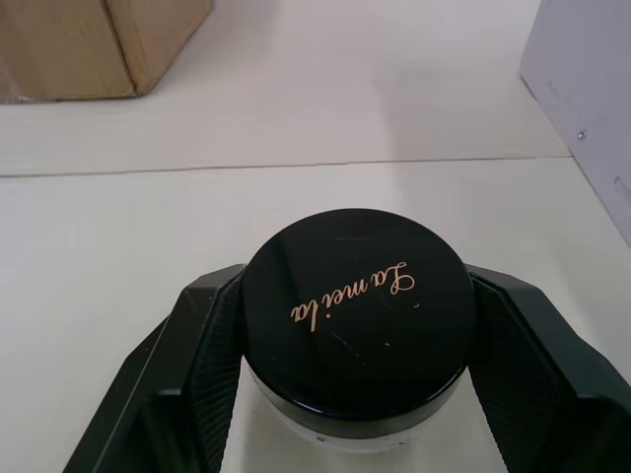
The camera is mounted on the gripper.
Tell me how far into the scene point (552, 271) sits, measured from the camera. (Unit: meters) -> Approximately 0.14 meters.
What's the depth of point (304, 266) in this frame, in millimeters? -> Approximately 81 millimeters.
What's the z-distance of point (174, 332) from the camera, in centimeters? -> Approximately 6 centimeters.
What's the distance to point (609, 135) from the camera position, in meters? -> Approximately 0.15 meters.
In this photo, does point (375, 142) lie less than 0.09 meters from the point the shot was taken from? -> No.
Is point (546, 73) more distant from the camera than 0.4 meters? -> No.
